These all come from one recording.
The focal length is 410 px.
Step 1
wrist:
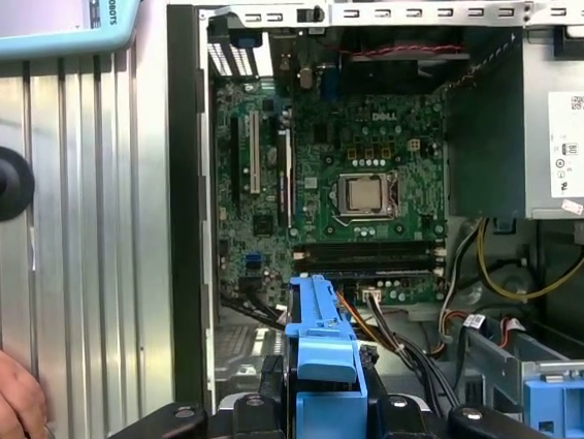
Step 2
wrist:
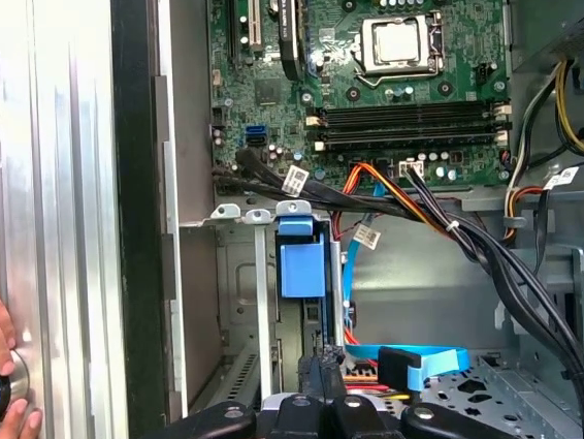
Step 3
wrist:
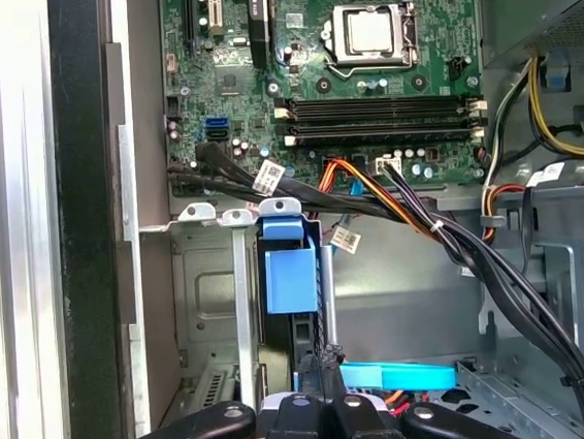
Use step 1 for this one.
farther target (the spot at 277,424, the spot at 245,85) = spot at 245,85
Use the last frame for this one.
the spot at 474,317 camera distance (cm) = 33.7
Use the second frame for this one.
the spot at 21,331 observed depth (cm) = 38.2
